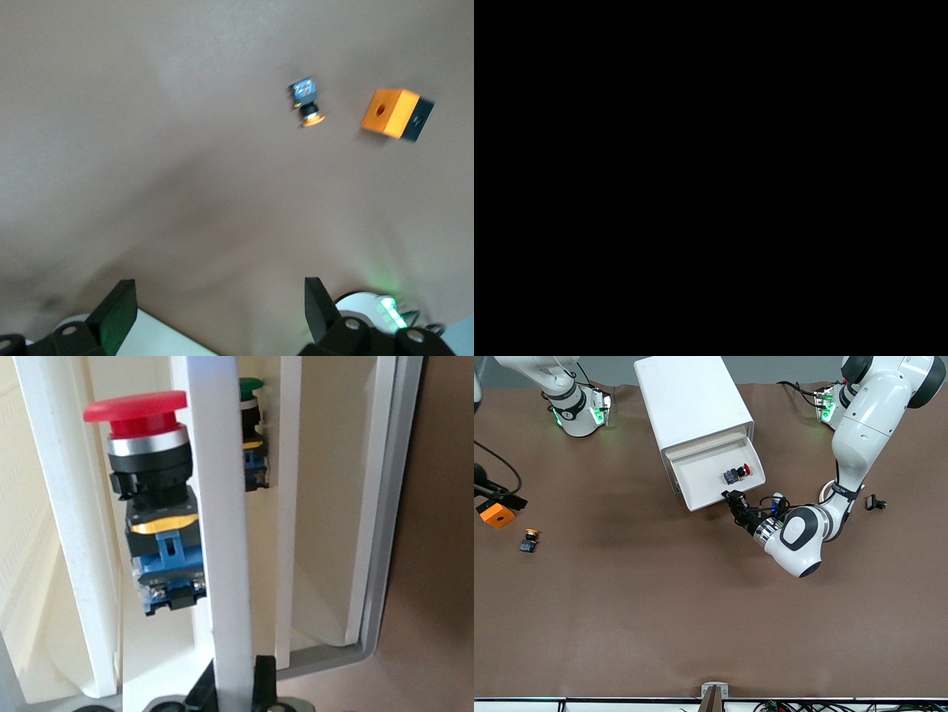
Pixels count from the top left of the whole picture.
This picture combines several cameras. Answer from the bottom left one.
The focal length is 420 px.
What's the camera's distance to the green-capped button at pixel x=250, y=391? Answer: 29.4 cm
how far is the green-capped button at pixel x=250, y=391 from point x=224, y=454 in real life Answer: 20.3 cm
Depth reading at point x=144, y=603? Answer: 15.4 cm
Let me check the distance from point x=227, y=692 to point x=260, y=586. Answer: 20.2 cm
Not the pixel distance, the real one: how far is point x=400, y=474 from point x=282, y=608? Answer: 12.6 cm
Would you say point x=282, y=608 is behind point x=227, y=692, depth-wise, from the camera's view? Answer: yep
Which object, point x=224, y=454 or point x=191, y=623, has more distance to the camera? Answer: point x=191, y=623
